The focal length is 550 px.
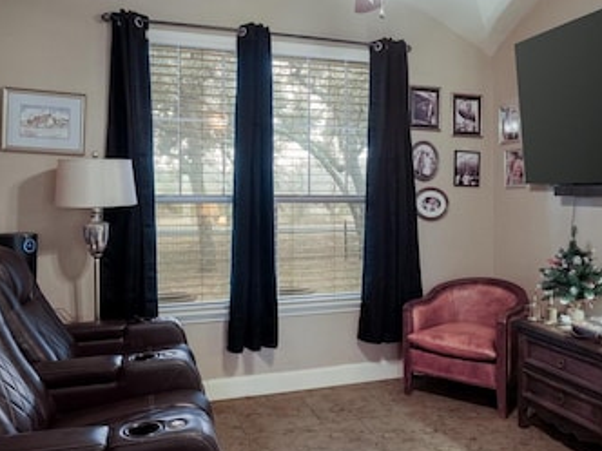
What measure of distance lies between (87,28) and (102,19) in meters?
0.10

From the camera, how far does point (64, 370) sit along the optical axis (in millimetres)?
2429

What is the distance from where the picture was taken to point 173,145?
360cm

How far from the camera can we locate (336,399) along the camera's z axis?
3.69 metres

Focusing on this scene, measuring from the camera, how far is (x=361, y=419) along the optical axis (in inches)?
132

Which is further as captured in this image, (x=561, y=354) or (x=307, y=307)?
(x=307, y=307)

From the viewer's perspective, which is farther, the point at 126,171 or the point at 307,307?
the point at 307,307

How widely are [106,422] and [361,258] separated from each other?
89.2 inches

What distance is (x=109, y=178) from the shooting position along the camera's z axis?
306 centimetres

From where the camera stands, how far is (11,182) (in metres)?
3.34

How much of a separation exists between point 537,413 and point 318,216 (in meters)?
1.85

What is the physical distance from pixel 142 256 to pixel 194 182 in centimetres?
59

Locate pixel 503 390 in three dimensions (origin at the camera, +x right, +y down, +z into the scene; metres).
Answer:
(1.20, 0.97, 3.26)

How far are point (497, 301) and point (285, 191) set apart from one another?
167 cm

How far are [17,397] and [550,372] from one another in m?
2.47

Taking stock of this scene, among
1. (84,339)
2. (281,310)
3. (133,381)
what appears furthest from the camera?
(281,310)

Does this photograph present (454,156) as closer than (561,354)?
No

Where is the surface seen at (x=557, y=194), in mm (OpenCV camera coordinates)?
(1624, -198, 3402)

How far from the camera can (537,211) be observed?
3.70m

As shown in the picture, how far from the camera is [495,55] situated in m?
4.09

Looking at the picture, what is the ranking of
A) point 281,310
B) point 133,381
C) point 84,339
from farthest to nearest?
point 281,310
point 84,339
point 133,381

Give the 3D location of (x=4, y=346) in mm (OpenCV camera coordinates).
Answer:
(-1083, 441, 2128)

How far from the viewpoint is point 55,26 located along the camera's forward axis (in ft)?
11.0
